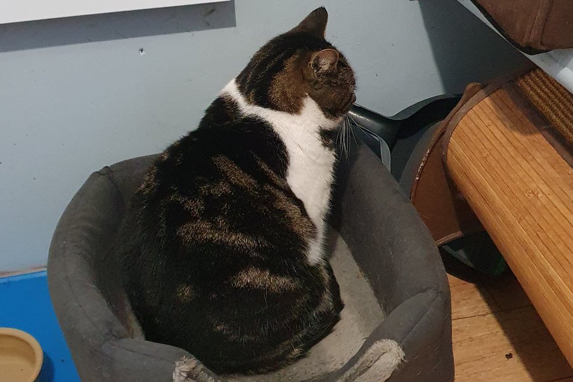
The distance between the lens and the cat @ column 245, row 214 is 96.2 centimeters.
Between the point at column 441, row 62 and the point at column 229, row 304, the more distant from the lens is the point at column 441, row 62.
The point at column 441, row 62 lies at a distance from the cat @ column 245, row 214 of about 40.7 centimeters.
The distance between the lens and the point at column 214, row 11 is 112.5 centimeters.
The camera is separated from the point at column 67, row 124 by 114.8 centimeters.
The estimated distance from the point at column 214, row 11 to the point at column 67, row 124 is 22.3 centimeters.
